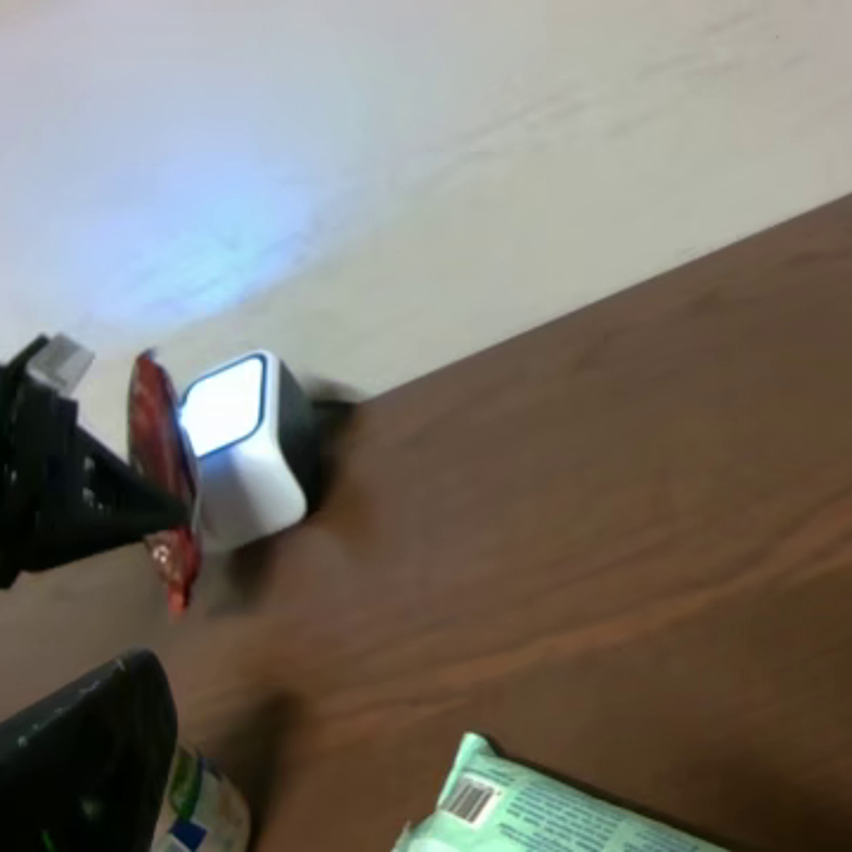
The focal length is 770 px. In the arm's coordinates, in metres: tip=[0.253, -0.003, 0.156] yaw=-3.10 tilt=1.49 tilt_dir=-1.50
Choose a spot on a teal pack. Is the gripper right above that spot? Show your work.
Teal pack: at (507, 812)
Where the gripper would land: below the picture
Offset right in the picture ≈ -0.071 m
Offset up in the picture ≈ 0.089 m
Picture right, in the arm's axes = (cos(yaw), sin(yaw)) = (cos(-3.10), sin(-3.10)) = (-0.999, -0.042)
Picture up, in the arm's axes = (-sin(yaw), cos(yaw)) = (0.042, -0.999)
Move = offset right × picture right + offset up × picture up = -0.071 × (-0.999, -0.042) + 0.089 × (0.042, -0.999) = (0.075, -0.086) m
Goal = tip + move = (0.253, -0.003) + (0.075, -0.086) = (0.328, -0.089) m
Distance to move = √(0.075² + (-0.086)²) = 0.114 m
Lined up (within 0.02 m)? 0.114 ≥ 0.02, so no
